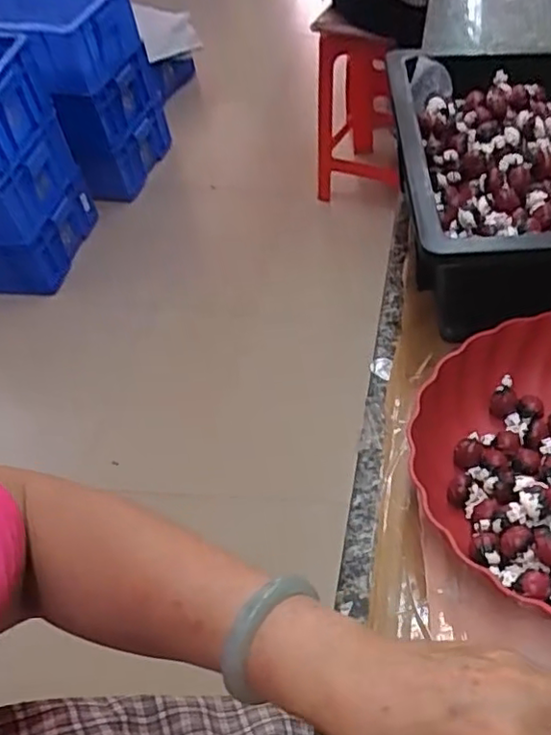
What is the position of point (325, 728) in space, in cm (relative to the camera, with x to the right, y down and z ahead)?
(1.9, 15.7, 23.4)

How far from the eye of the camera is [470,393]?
43.1cm

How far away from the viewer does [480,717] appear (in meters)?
0.204

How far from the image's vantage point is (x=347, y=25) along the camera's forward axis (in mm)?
2078

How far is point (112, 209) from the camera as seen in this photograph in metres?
2.754

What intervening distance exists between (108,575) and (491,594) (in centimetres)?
21.1

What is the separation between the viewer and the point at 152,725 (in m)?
0.391

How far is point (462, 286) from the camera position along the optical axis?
1.483ft

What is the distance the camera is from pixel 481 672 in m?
0.222

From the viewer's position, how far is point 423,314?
533mm

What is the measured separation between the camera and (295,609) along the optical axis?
27.7cm

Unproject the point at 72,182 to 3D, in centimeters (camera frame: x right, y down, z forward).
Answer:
(-56.1, -47.8, 231.9)

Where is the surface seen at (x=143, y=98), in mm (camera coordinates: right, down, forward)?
(-375, -809, 2597)
